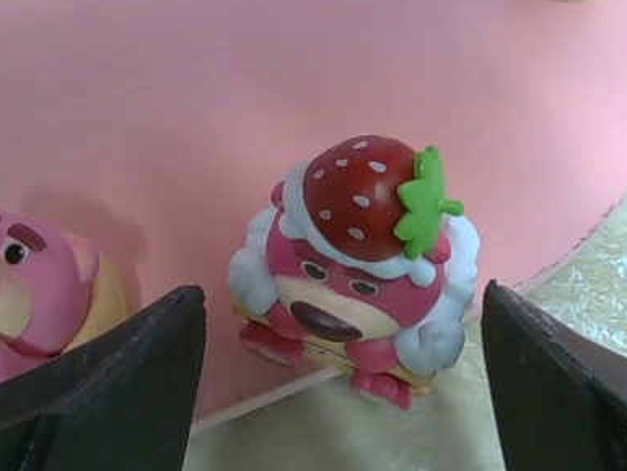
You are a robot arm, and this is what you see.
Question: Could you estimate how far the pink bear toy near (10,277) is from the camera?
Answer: Approximately 13.2cm.

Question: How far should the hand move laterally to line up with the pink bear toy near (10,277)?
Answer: 6.9cm left.

